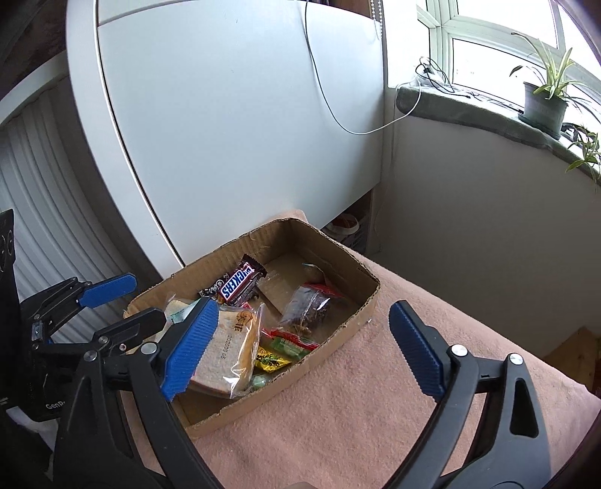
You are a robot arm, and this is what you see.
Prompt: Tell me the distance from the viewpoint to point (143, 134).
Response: 20.8 centimeters

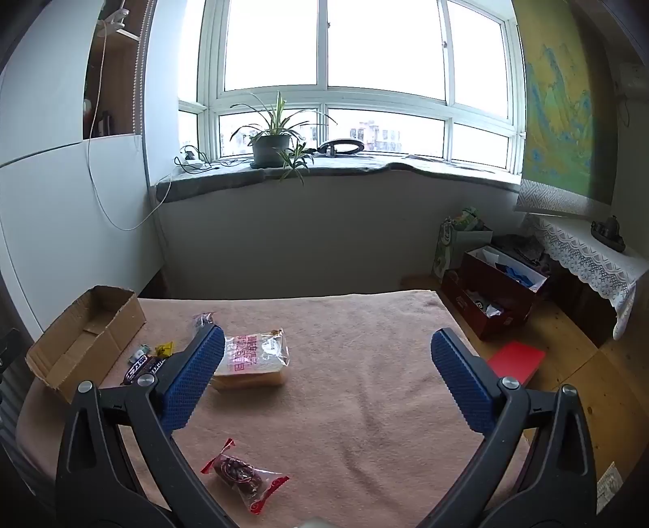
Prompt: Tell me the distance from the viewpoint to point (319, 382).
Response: 29.8 centimeters

